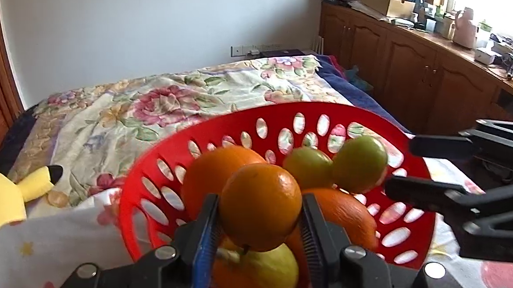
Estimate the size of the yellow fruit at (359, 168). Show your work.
Real span ~ 5.0 cm
Endpoints: (359, 136), (359, 193)
Span in pixels = 193 - 136 = 57 px
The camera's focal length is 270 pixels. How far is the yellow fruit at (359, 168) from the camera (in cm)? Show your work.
Distance = focal length * real span / span in pixels = 270 * 5.0 / 57 = 23.7 cm
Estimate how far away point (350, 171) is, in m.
0.222
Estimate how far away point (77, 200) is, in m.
0.574
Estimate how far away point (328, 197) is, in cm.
19.7
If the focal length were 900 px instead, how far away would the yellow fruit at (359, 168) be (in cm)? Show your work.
Distance = focal length * real span / span in pixels = 900 * 5.0 / 57 = 78.9 cm
